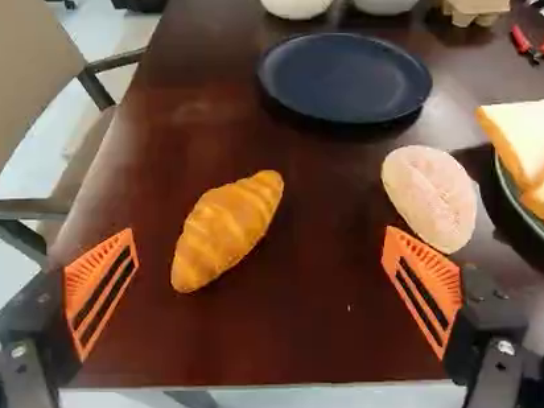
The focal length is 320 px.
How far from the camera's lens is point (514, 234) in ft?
1.039

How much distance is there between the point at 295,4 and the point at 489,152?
1.389 ft

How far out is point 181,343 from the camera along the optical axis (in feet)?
0.823

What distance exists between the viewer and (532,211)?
1.024 ft

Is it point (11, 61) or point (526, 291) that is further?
point (11, 61)

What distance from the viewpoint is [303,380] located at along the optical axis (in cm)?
24.1

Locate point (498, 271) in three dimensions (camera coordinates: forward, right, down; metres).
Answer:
(0.294, 0.202, 0.059)

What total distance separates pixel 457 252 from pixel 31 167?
1573 mm

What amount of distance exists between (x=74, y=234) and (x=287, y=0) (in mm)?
534

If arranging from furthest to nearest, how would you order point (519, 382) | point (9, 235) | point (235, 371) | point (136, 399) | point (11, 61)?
point (136, 399) > point (9, 235) > point (11, 61) > point (235, 371) > point (519, 382)

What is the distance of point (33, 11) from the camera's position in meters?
0.560

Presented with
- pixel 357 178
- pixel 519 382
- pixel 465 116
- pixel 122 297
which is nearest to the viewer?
pixel 519 382

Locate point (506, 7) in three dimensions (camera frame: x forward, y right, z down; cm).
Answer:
(55.5, 43.1, -36.2)

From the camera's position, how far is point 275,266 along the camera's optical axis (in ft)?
0.958

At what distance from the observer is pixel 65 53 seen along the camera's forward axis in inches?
25.29

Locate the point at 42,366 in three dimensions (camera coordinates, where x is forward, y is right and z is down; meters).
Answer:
(0.100, -0.072, 0.051)

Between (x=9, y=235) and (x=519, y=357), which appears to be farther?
(x=9, y=235)

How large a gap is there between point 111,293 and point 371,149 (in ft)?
1.070

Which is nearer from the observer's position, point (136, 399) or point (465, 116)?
point (465, 116)

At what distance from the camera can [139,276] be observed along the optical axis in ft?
0.924

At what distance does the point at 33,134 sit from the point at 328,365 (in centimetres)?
172.2

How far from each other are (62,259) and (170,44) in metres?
0.422

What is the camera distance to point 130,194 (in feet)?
1.099
